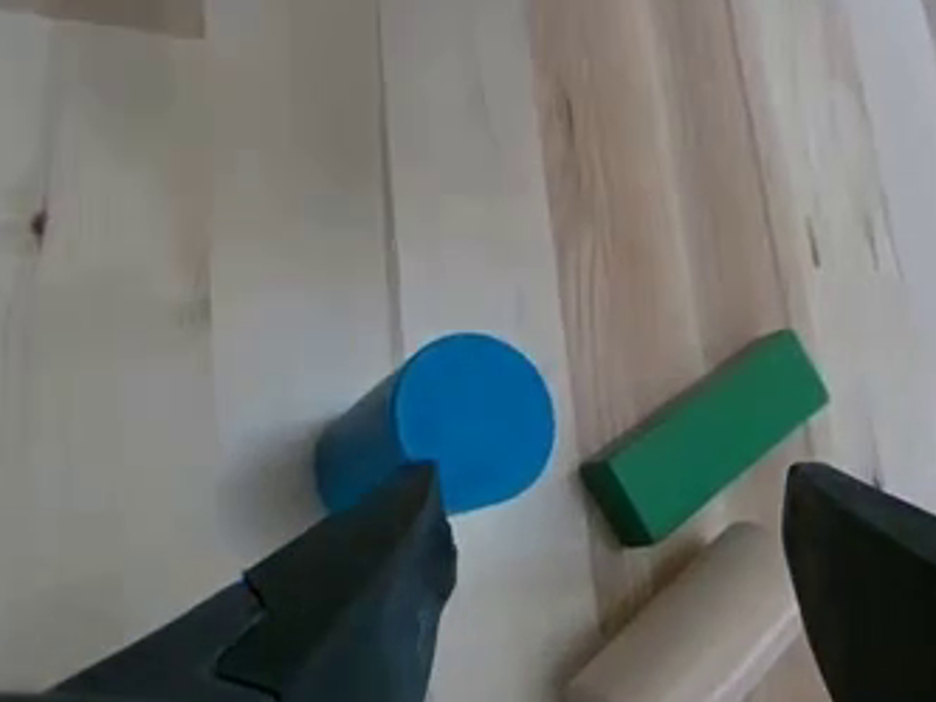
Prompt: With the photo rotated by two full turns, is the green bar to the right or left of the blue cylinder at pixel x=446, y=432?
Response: right

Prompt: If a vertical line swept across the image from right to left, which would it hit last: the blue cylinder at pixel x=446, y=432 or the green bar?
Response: the blue cylinder

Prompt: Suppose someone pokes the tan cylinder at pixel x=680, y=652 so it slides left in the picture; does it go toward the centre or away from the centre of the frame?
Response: toward the centre

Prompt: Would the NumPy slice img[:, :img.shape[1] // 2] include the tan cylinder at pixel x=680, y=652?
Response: no

